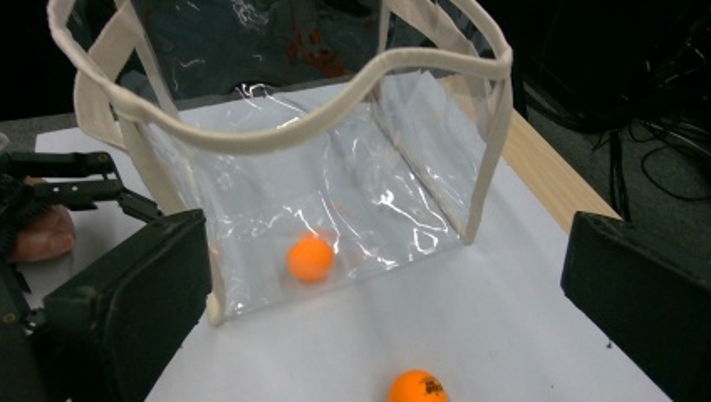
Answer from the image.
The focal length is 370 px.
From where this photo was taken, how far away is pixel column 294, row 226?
35.6 cm
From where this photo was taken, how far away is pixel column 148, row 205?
25.9 cm
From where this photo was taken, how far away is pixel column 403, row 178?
40.6 cm
